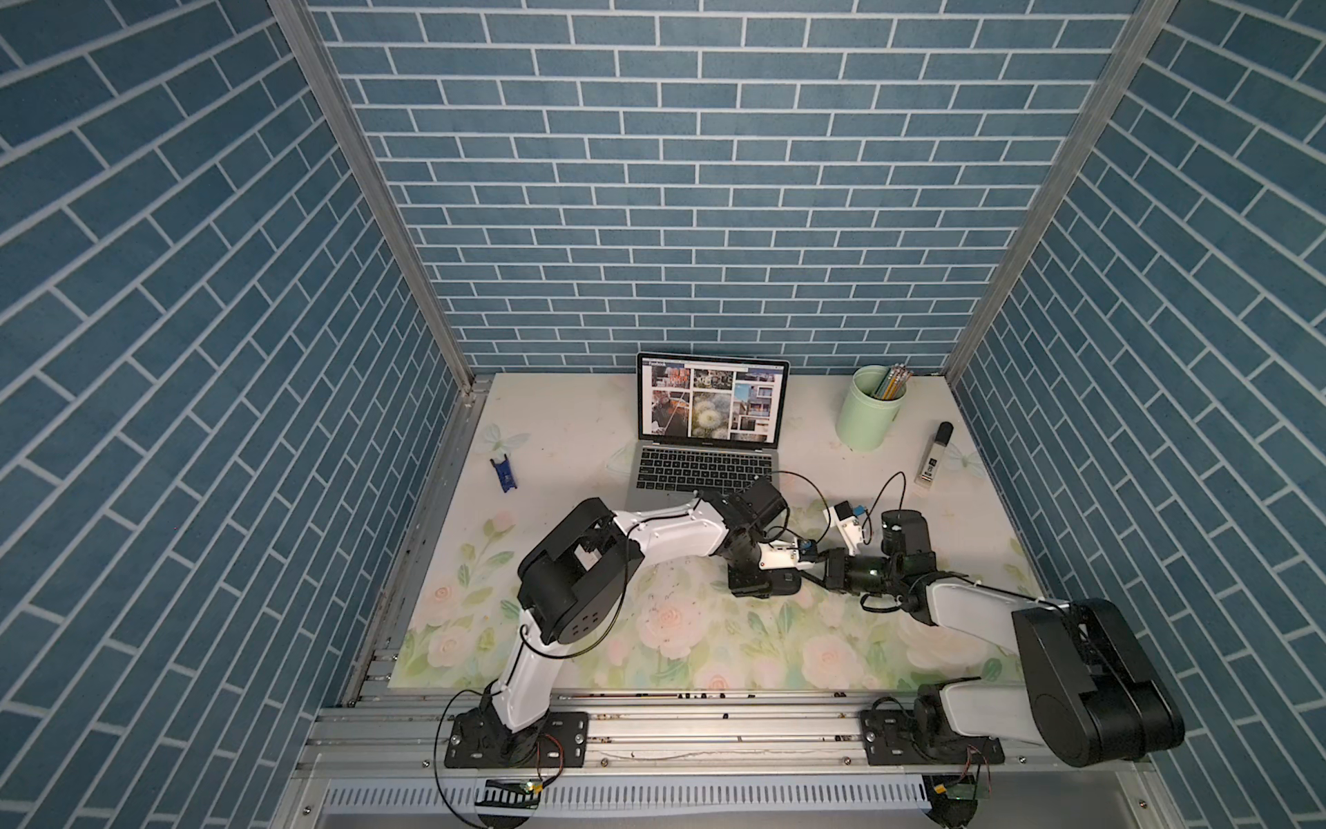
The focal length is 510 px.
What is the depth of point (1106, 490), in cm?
80.7
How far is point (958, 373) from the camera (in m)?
1.240
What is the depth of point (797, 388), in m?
1.230
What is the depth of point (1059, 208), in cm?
91.4
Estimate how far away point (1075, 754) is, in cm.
42.8
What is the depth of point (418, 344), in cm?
107.1
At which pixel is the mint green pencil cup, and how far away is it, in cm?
(864, 426), 107.2 cm
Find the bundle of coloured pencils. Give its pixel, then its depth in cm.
(892, 385), 100.6 cm
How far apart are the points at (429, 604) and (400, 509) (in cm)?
21.6
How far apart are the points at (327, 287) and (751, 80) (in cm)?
72.8
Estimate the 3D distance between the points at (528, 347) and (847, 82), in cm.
82.5
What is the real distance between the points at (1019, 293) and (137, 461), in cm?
135.9
